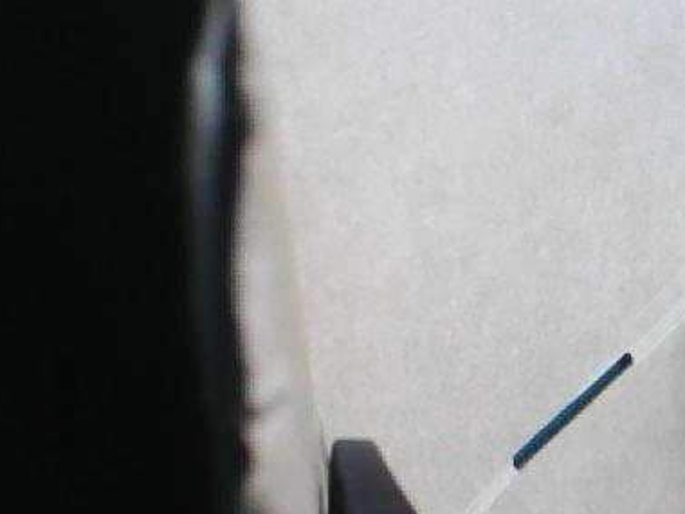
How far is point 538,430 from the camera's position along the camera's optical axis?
223 millimetres

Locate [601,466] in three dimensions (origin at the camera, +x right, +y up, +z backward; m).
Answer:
(0.071, -0.058, -0.247)

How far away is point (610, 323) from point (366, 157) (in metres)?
0.109

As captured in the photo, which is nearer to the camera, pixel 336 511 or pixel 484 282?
pixel 336 511

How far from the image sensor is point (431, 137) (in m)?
0.187

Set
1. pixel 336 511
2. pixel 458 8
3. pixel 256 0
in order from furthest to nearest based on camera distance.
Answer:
1. pixel 458 8
2. pixel 256 0
3. pixel 336 511

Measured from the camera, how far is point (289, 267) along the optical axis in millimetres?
159

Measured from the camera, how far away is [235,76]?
15.1 cm

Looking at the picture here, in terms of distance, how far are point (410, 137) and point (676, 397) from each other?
15.1 centimetres

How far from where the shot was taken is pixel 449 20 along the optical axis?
0.189 m

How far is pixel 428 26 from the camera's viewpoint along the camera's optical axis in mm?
184

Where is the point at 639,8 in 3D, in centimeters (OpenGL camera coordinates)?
(8.1, 6.8, -25.1)

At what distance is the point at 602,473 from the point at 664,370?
4.4 centimetres

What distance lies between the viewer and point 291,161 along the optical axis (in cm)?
15.8

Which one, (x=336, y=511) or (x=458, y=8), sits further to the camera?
(x=458, y=8)

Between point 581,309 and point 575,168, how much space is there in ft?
0.121

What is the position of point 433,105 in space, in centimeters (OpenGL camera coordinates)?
(1.9, 3.1, -18.6)

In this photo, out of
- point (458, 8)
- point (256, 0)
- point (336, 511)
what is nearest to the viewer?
point (336, 511)

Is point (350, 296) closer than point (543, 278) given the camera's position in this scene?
Yes

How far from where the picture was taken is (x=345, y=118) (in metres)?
0.168

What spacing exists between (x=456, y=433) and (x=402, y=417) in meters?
0.020

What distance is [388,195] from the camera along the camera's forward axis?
0.583 ft

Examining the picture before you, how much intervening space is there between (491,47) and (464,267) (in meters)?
0.049
